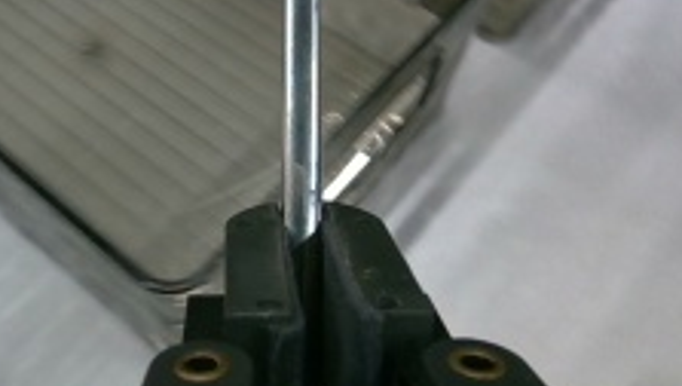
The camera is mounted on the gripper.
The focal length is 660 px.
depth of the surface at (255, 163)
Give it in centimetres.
Roughly 24.8 cm.
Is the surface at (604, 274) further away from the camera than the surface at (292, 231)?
Yep.
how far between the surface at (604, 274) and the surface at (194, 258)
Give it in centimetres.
Roughly 14.2 cm.
